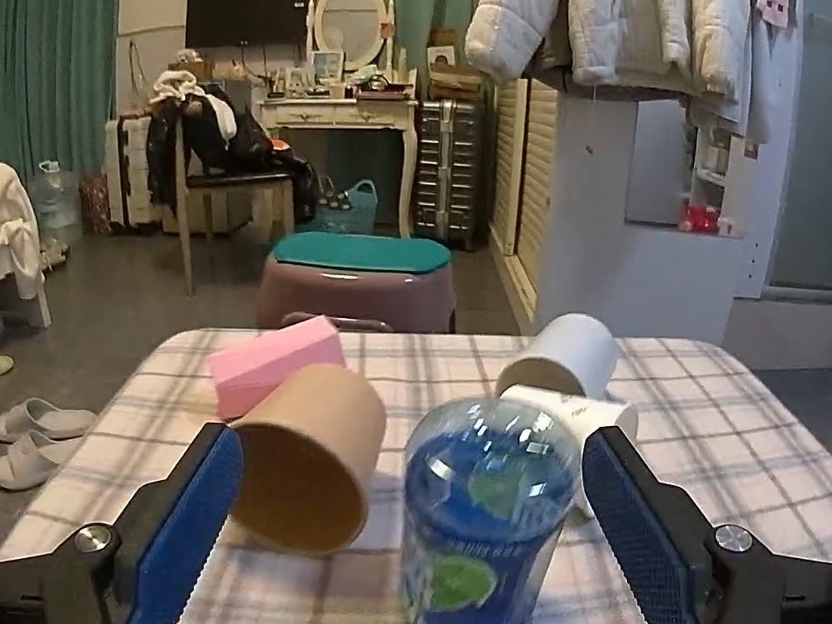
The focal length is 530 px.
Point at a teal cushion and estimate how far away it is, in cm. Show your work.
Location: (309, 249)
Edges: (275, 246), (449, 258)
Size in pixels = √((449 − 275)² + (258 − 246)²) = 174 px
True size ≈ 31.3 cm
Distance = focal length × true size / size in pixels = 530 × 31.3 / 174 = 95.3 cm
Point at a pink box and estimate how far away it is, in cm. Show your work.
Location: (247, 372)
Edges: (216, 389), (338, 340)
Size in pixels = √((338 − 216)² + (389 − 340)²) = 131 px
True size ≈ 9.7 cm
Distance = focal length × true size / size in pixels = 530 × 9.7 / 131 = 39.2 cm
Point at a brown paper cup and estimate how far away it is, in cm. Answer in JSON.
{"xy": [313, 438], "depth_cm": 23.7}
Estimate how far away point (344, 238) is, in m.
0.982
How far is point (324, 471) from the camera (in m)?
0.314
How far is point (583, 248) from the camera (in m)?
1.318
